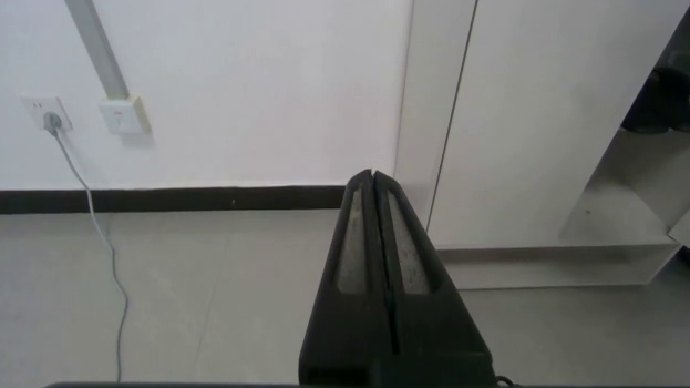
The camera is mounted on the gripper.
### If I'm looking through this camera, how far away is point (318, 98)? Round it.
80 centimetres

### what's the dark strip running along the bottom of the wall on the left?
a black baseboard

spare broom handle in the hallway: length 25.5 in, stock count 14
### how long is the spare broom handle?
the spare broom handle is 25.5 in long.

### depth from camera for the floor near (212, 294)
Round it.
79 centimetres

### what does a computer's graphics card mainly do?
it works out the images that get shown on the screen.

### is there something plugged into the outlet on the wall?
yes, a plug with a light-coloured cord is in it.

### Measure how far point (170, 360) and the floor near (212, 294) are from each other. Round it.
15 centimetres

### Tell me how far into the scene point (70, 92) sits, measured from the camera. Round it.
75 centimetres

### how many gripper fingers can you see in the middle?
two

